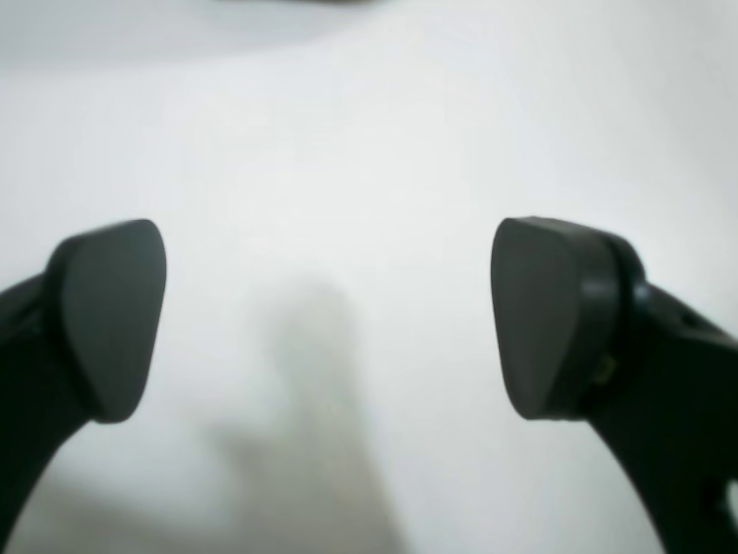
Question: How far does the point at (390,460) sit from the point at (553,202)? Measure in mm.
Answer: 126

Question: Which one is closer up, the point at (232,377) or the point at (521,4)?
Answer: point at (232,377)

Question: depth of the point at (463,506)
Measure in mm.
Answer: 158

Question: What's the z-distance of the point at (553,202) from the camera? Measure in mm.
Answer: 206

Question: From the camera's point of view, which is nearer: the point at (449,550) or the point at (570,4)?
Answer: point at (449,550)

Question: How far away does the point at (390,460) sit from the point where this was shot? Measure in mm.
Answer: 161

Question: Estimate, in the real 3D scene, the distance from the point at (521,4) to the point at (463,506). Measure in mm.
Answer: 240

